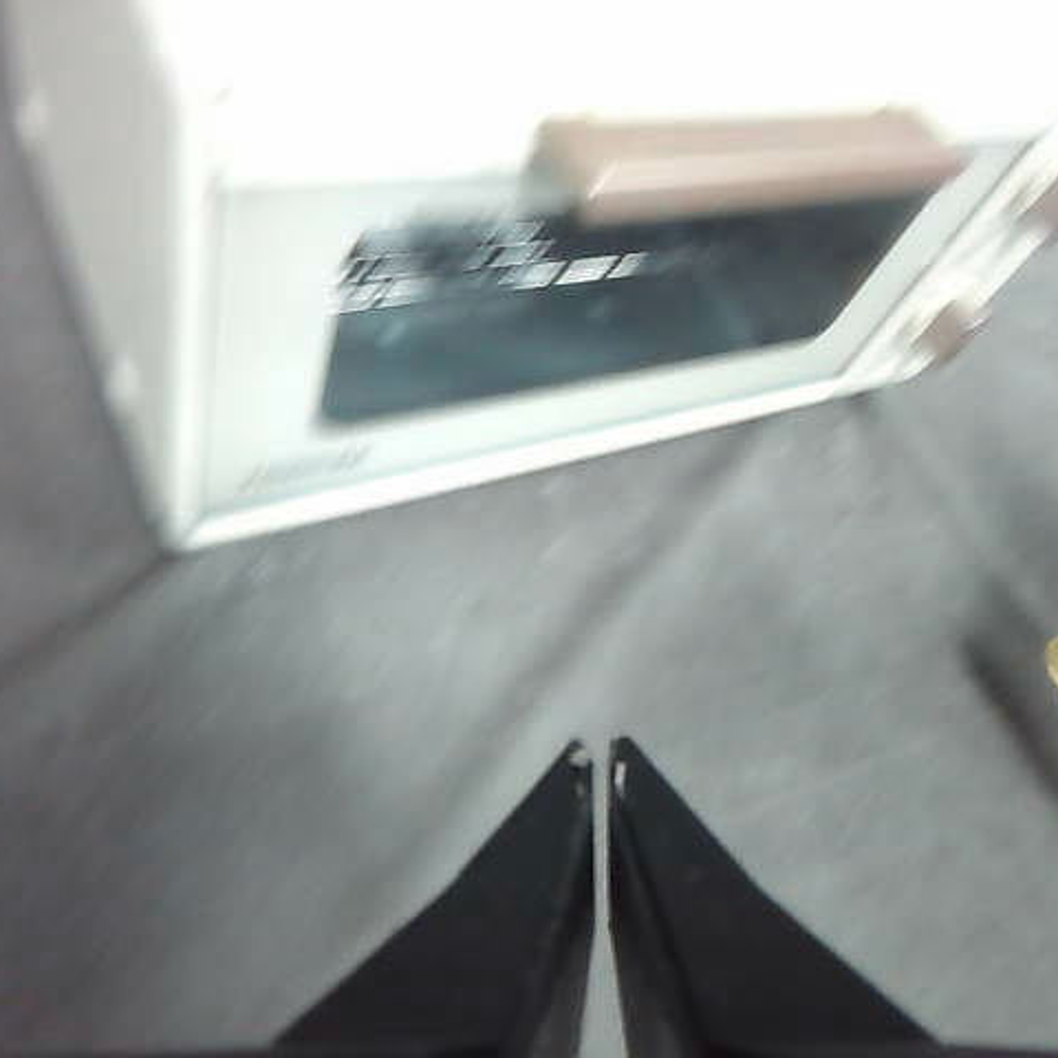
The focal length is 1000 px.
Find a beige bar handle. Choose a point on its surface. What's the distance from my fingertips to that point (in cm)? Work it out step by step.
Where the fingertips would meet: pixel (602, 732), depth ≈ 13.3 cm
Beige bar handle: pixel (627, 170), depth ≈ 23.9 cm
Ahead = object depth − fingertip depth = 23.9 − 13.3 = 10.6 cm
Right of the fingertips ≈ 0.6 cm
Down from the fingertips ≈ -11.3 cm
Straight-line distance = √(ahead² + right² + down²) = √(10.6² + 0.6² + (-11.3)²) = 15.5 cm
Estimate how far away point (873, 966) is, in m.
0.36
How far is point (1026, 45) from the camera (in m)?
0.32
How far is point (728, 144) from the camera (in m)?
0.26
